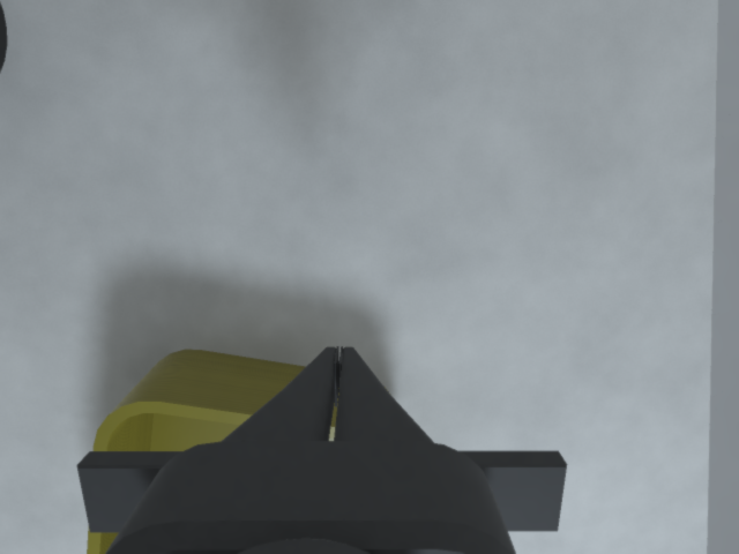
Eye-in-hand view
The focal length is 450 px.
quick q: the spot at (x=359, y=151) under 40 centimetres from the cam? Yes
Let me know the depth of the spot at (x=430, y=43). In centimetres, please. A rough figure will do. 24 centimetres
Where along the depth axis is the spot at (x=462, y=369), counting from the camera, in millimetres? 289 millimetres
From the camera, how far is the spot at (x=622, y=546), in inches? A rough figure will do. 13 inches
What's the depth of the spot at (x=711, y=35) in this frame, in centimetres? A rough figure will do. 25 centimetres
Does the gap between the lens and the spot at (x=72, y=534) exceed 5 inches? Yes
